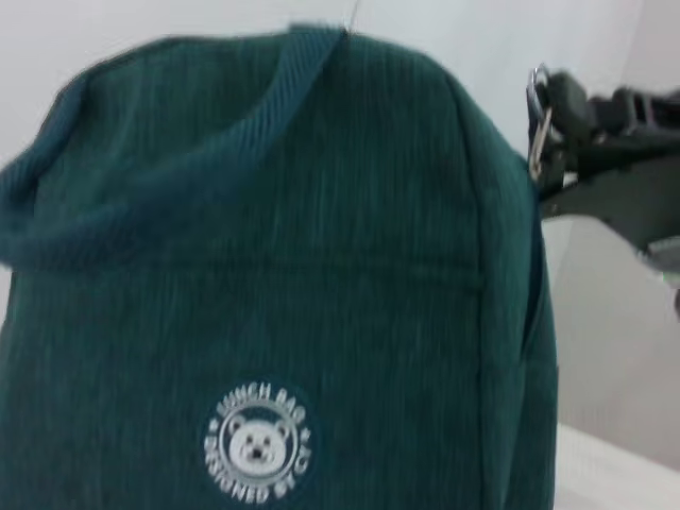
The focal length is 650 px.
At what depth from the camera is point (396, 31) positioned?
2.418ft

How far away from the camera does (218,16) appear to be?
527mm

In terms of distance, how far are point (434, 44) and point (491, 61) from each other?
18.3 cm

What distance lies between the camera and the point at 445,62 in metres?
0.847

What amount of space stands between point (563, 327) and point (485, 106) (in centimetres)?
86.2

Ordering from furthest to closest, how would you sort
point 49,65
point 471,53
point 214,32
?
point 471,53 → point 214,32 → point 49,65

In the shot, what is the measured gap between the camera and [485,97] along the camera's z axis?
0.976 meters

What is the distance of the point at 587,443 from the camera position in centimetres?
70.5

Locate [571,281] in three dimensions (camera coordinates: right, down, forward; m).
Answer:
(0.604, 0.058, 1.655)

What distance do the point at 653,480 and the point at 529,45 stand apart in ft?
2.279

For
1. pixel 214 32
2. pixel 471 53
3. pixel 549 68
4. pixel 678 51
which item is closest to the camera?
pixel 214 32

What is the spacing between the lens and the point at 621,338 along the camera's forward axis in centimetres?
159.4

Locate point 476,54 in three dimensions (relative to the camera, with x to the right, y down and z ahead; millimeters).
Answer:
(200, -286, 912)

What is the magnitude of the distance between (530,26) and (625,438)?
1048mm

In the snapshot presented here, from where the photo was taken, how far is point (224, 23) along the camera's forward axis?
1.757 feet

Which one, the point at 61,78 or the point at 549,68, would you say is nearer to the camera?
the point at 61,78

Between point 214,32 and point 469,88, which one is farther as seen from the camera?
point 469,88

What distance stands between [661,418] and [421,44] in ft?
3.916

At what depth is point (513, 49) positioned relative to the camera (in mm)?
1008

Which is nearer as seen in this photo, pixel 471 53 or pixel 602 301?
pixel 471 53

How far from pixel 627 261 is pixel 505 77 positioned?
31.16 inches

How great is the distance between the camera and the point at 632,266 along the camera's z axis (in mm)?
1588

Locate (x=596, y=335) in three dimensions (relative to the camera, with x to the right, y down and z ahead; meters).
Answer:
(0.653, 0.191, 1.619)
